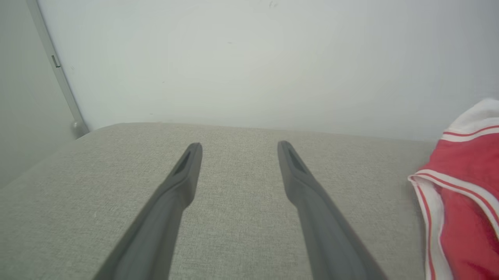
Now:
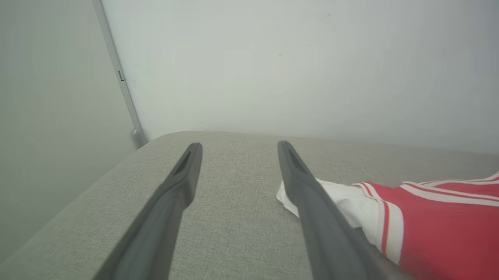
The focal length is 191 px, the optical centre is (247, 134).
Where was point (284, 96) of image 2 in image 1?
[237, 87]
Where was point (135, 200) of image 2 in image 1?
[51, 198]
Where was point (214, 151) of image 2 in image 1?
[153, 142]
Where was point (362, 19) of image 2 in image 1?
[308, 11]
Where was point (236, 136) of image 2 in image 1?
[181, 127]
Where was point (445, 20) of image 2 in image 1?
[384, 16]
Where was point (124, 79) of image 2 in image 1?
[59, 65]
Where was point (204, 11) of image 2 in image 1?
out of view
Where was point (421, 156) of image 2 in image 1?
[356, 143]
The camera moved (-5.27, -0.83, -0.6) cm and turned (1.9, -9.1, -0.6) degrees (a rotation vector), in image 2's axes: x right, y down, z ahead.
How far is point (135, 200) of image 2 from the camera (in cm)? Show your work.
In image 1: (51, 198)
Lens distortion: too large to triangulate
Depth: about 27.9 cm
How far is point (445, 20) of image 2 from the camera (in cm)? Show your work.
In image 1: (384, 16)
Lens distortion: too large to triangulate
Depth: about 40.8 cm
